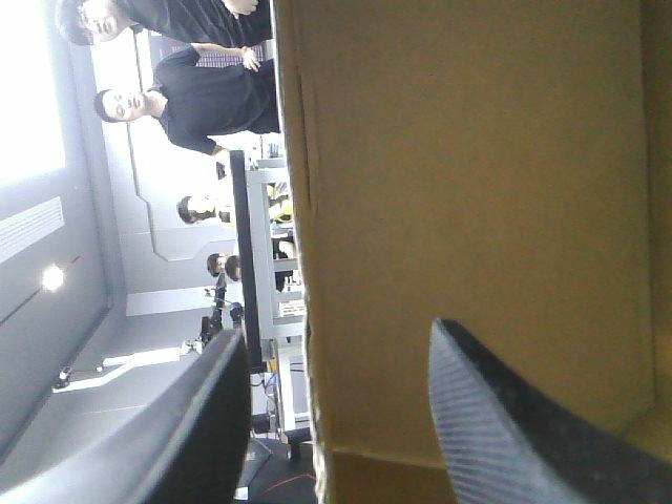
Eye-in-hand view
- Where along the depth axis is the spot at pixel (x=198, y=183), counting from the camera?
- Approximately 190.8 inches
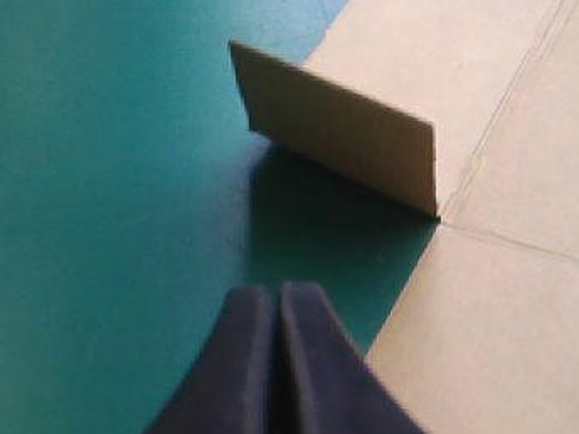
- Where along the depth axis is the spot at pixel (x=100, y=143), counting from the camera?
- Approximately 15.7 inches
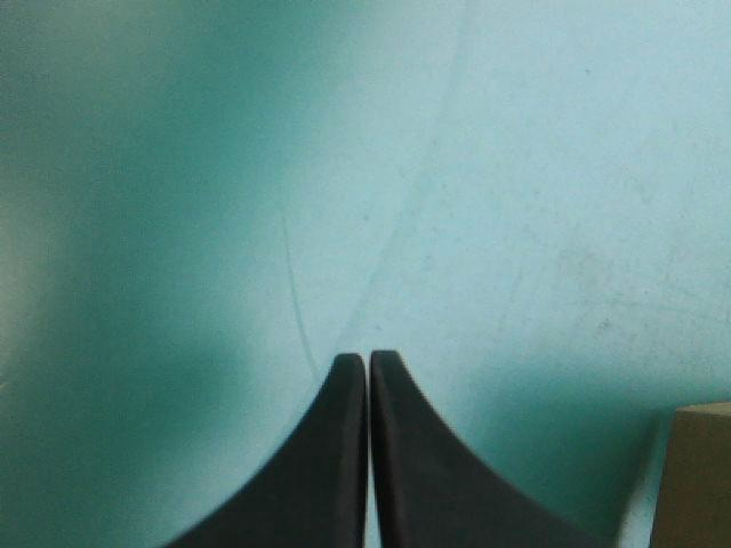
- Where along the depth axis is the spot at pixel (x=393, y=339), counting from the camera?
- Approximately 10.0 inches
